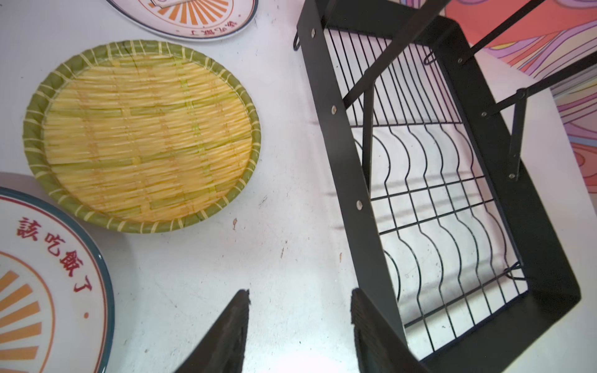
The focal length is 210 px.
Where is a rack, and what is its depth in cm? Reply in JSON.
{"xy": [346, 154], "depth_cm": 20.2}
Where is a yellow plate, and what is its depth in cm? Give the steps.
Position in the image: (145, 135)
Opposite edges: (141, 40), (141, 233)
Span in pixels = 233 − 40 = 193 px
Real span ≈ 17.6 cm
Depth = focal length × real span / span in pixels = 210 × 17.6 / 193 = 19.2 cm
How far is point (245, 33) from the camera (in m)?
0.277
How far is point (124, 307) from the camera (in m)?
0.165
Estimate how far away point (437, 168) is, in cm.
31.4
